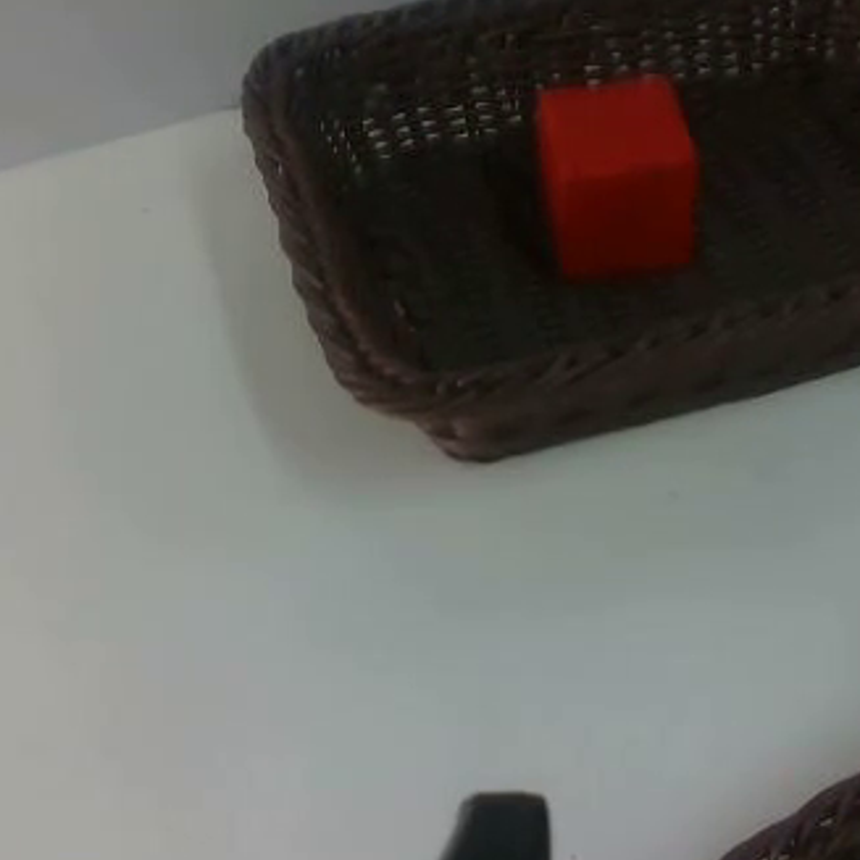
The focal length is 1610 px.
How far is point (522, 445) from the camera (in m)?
0.562
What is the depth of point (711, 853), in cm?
48.3
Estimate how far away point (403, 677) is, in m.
0.520
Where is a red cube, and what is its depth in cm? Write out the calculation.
Position in the image: (616, 153)
Endpoints: (611, 85), (631, 273)
Span in the image = √((631 - 611)² + (273 - 85)²) = 189 px
Physical span ≈ 6.8 cm
Depth = focal length · physical span / span in the image = 1610 · 6.8 / 189 = 57.9 cm
